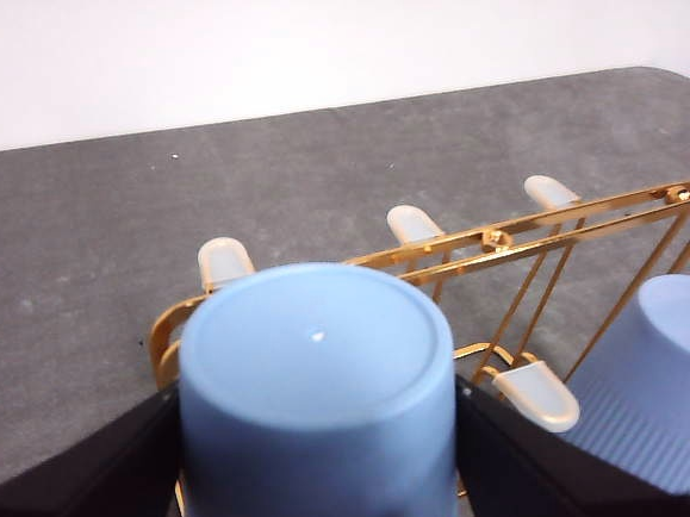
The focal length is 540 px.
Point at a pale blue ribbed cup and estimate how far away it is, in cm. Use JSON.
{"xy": [317, 398], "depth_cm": 9.0}
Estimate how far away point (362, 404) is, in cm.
8.9
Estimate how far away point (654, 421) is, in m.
0.208
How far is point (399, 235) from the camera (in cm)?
22.1
